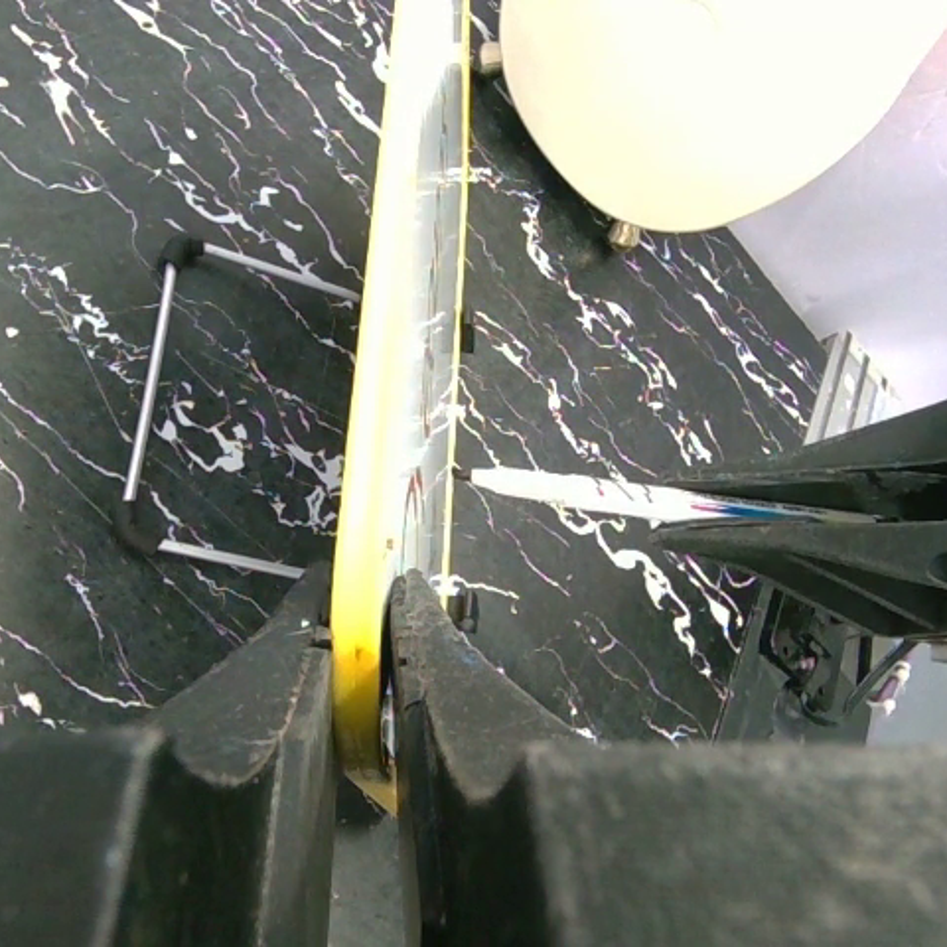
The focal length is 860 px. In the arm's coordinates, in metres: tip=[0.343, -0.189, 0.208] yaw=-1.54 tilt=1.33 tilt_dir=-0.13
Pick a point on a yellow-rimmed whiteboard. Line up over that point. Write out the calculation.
Yellow-rimmed whiteboard: at (399, 435)
Spot straight below the gripper: (55, 714)
Error right in the picture ≈ -0.013 m, ignoring height (the point only appears right of the landing spot because of the viewpoint)
Error up in the picture ≈ 0.013 m
Picture right, in the arm's axes = (cos(yaw), sin(yaw)) = (cos(-1.54), sin(-1.54)) = (0.031, -1.000)
Picture up, in the arm's axes = (-sin(yaw), cos(yaw)) = (1.000, 0.031)
Move = error right × picture right + error up × picture up = -0.013 × (0.031, -1.000) + 0.013 × (1.000, 0.031) = (0.013, 0.013) m
New position = tip + move = (0.343, -0.189) + (0.013, 0.013) = (0.356, -0.176) m
Distance to move = √(0.013² + 0.013²) = 0.018 m
Lined up before the move (within 0.02 m)? 0.018 < 0.02, so yes
